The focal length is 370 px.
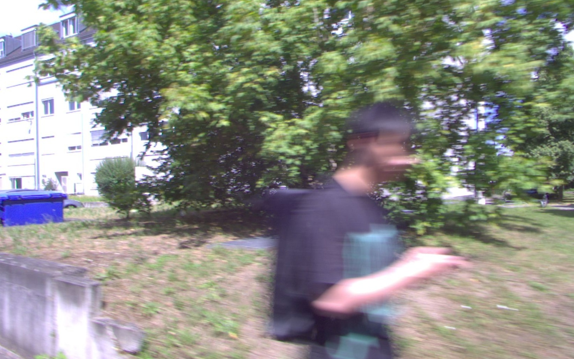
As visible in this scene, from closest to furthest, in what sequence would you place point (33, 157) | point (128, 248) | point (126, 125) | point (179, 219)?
point (128, 248)
point (126, 125)
point (179, 219)
point (33, 157)

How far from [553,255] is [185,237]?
473 centimetres

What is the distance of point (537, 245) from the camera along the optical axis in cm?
486

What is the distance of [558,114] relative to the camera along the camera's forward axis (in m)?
5.03

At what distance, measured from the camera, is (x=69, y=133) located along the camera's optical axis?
30246 millimetres

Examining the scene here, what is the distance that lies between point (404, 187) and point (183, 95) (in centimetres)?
261

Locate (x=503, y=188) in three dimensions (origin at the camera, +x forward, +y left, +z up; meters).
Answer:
(4.64, -2.78, -0.12)

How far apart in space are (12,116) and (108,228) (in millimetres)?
36082

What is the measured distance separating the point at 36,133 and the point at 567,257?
3757 cm

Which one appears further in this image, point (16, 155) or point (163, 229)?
point (16, 155)

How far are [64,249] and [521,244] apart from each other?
5702 mm

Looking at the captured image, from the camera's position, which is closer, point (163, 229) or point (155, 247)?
point (155, 247)

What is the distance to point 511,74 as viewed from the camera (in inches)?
116

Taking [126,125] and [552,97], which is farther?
[126,125]

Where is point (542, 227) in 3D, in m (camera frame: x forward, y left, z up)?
(6.45, -4.56, -0.82)

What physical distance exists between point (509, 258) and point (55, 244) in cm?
540

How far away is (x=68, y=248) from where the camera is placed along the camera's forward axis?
4003 mm

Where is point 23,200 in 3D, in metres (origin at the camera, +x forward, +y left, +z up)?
(7.65, 5.39, -0.42)

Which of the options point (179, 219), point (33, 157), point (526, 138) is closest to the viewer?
point (526, 138)

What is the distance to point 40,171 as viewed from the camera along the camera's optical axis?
1252 inches

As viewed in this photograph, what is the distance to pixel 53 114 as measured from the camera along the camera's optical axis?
31.1 metres

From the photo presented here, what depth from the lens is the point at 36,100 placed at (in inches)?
1269

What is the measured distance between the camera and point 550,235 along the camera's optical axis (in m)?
5.80
